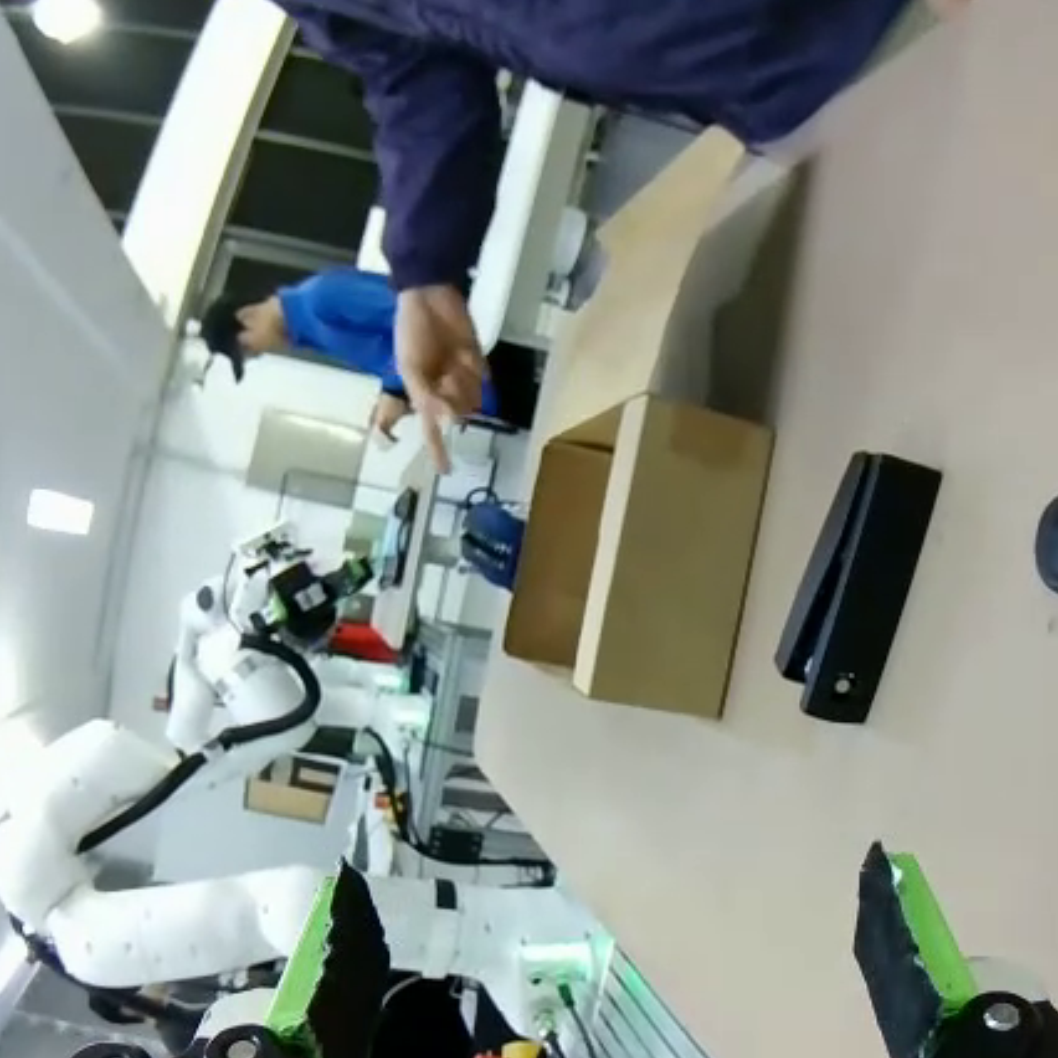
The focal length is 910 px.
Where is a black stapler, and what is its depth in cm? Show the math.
Pixel: (853, 594)
Edge pixels: (813, 716), (893, 458)
Apparent span = √((893 - 813)² + (716 - 458)²) = 270 px
True span ≈ 12.1 cm
Distance = focal length · true span / apparent span = 910 · 12.1 / 270 = 40.8 cm
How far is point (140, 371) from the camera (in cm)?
497.2
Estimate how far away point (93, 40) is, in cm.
479.0
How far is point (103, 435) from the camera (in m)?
4.580
